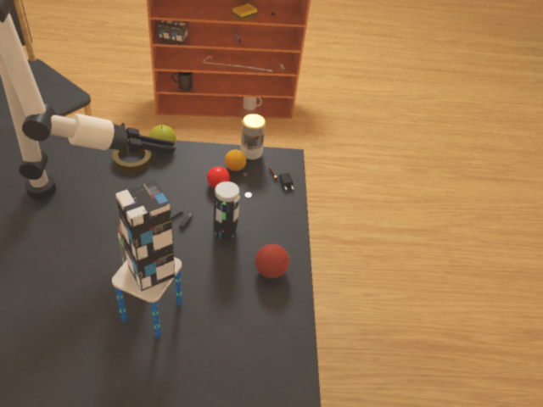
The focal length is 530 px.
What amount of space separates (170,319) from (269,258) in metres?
0.26

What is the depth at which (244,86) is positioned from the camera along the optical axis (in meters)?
2.89

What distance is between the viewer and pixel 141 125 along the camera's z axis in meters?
2.82

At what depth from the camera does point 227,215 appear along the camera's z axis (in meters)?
1.27

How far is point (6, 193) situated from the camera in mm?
1378

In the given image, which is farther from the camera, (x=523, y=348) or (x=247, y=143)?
(x=523, y=348)

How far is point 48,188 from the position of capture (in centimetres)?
136.1

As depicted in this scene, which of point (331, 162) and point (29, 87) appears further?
point (331, 162)

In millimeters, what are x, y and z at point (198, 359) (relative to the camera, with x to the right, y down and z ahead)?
(-155, 328, 1112)

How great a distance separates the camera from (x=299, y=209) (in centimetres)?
144.0

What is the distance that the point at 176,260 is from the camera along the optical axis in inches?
43.25

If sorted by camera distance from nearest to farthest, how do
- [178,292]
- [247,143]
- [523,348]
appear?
[178,292], [247,143], [523,348]

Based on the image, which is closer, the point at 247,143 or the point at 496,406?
the point at 247,143

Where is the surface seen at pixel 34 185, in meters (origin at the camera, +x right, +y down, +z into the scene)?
(-0.607, -0.047, 1.351)

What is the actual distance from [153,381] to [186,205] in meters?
0.49

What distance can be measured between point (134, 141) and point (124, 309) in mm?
381

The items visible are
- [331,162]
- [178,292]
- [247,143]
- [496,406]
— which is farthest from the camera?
[331,162]

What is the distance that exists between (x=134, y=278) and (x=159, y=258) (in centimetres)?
9.9

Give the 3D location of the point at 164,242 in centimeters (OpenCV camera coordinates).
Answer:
(-19.8, 7.3, 97.5)

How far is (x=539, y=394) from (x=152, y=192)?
1.75 m

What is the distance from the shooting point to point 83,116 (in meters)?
1.15

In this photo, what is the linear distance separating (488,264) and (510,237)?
23.3cm

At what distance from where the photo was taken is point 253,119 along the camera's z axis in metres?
1.50
